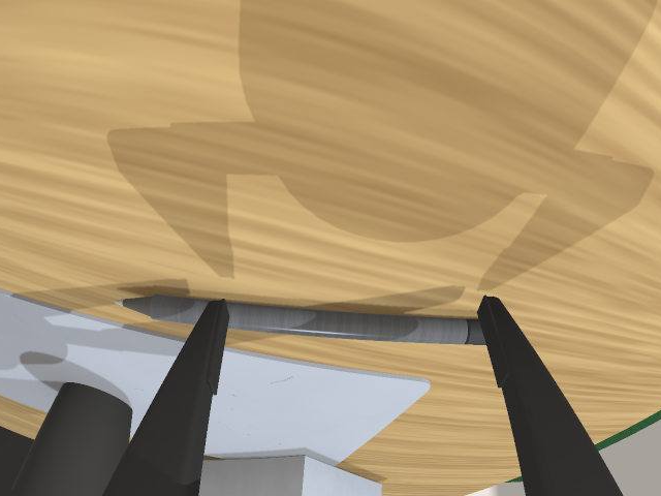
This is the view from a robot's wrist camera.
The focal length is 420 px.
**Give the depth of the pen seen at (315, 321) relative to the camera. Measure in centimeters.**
13.6 cm

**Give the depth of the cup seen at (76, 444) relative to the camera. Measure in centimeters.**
18.9 cm

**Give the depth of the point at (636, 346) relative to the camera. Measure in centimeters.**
16.1 cm

